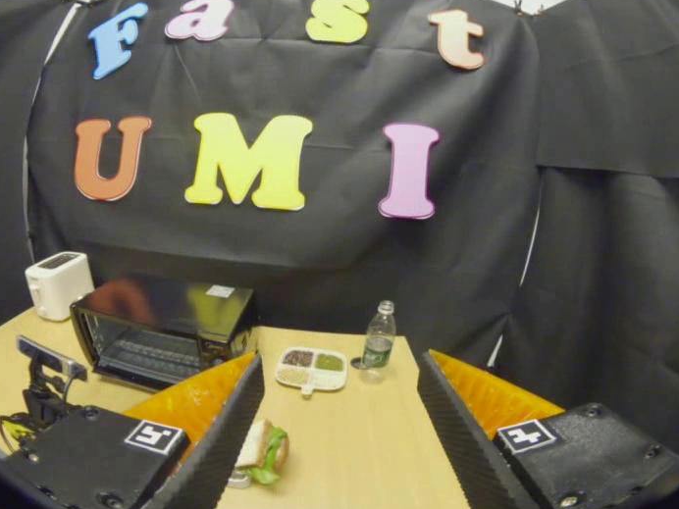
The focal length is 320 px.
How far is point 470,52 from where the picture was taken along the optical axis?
720 millimetres

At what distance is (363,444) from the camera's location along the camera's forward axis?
47.0cm

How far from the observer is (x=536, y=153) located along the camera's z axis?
793 mm

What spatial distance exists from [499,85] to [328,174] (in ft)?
2.085

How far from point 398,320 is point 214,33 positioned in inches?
45.34

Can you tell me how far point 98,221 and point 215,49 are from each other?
2.314 ft

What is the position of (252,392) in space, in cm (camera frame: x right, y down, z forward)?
(-3.9, 7.2, 12.6)

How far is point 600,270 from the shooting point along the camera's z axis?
1.884 ft

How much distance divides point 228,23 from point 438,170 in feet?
2.746

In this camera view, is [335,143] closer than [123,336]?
No

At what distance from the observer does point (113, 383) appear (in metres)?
0.488

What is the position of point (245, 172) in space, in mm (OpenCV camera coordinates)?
(-256, -253, 802)

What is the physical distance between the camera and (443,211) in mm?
843

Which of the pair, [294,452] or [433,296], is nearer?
[294,452]

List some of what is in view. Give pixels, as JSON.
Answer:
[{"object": "sandwich", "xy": [263, 453]}]

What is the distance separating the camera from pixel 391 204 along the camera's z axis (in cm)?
82.6

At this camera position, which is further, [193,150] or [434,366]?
[193,150]

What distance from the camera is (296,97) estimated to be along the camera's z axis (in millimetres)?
760
